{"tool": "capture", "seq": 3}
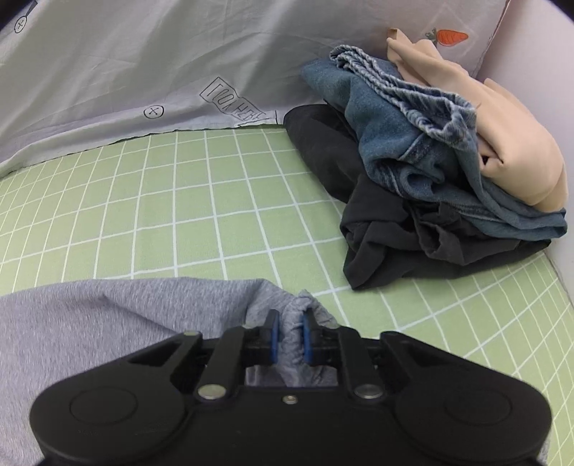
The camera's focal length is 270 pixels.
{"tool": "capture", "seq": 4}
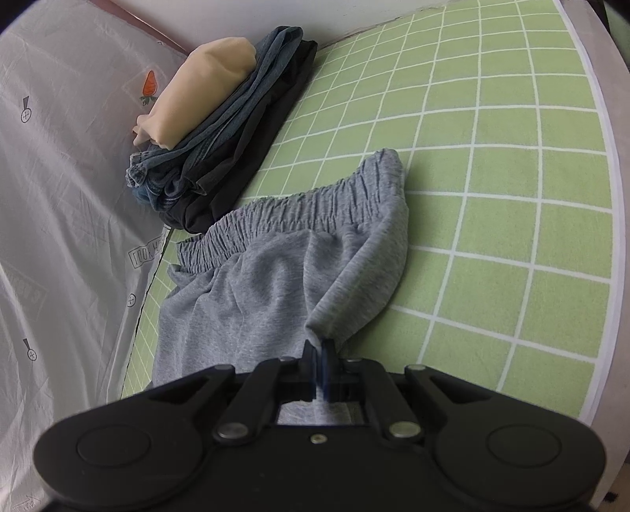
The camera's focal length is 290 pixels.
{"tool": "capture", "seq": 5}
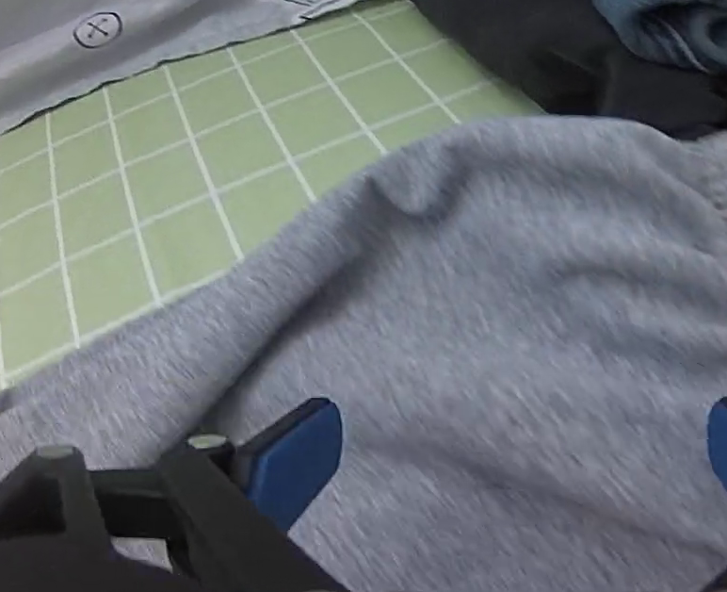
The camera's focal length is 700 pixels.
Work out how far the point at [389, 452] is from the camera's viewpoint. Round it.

20 cm

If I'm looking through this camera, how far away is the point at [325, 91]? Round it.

34 cm

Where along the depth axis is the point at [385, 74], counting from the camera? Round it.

34 cm

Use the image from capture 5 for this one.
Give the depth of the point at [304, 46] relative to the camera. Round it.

37 cm

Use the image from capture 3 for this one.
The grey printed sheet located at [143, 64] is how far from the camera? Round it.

24 cm

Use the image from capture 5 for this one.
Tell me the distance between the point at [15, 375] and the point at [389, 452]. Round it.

16 cm

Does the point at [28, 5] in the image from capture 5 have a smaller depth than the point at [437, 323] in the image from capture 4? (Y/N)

N

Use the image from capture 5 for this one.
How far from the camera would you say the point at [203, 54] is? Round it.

38 cm

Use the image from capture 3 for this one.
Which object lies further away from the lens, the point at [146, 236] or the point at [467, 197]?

the point at [146, 236]

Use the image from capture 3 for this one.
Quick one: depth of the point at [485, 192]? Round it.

16 cm

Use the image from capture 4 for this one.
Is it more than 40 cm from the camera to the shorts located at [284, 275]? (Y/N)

N

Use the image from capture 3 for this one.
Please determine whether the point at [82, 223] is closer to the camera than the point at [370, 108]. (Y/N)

N

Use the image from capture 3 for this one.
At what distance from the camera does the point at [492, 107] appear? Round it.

13 cm

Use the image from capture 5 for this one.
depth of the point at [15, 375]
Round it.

26 cm

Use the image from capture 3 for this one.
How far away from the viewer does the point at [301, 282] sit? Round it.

20 cm

